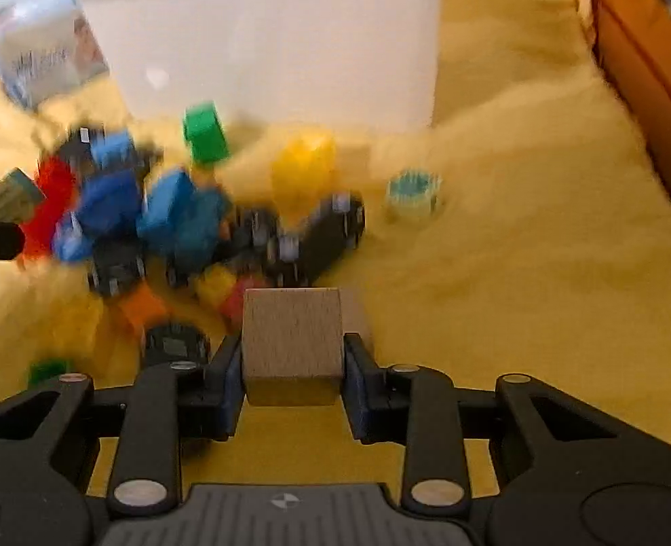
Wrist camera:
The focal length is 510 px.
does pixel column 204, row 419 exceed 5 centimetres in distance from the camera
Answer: yes
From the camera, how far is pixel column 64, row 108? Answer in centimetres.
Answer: 37.8 centimetres
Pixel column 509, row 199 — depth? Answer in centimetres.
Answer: 25.8 centimetres
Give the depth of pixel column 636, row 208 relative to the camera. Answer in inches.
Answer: 9.2 inches
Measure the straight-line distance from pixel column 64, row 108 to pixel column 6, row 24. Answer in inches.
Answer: 3.9 inches
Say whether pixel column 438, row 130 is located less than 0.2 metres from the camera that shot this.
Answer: no
